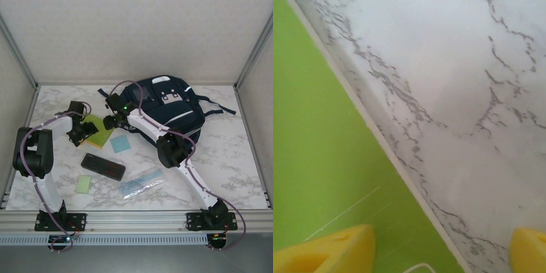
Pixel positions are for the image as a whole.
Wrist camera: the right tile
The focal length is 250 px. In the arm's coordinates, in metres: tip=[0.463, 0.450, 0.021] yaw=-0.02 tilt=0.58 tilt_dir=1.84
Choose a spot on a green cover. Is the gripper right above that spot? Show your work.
Green cover: at (294, 126)
Where the gripper would land: (446, 233)
Gap right in the image ≈ -0.069 m
Gap up in the image ≈ 0.044 m
Image right, in the arm's axes = (cos(yaw), sin(yaw)) = (cos(-0.02), sin(-0.02)) = (1.000, -0.020)
Image up, in the arm's axes = (-sin(yaw), cos(yaw)) = (0.020, 1.000)
Move = gap right × image right + gap up × image up = -0.069 × (1.000, -0.020) + 0.044 × (0.020, 1.000) = (-0.068, 0.045) m
Target = tip + move = (0.463, 0.450) + (-0.068, 0.045) = (0.395, 0.495) m
Distance to move = √((-0.068)² + 0.045²) = 0.082 m
Lined up (within 0.02 m)? 0.082 ≥ 0.02, so no
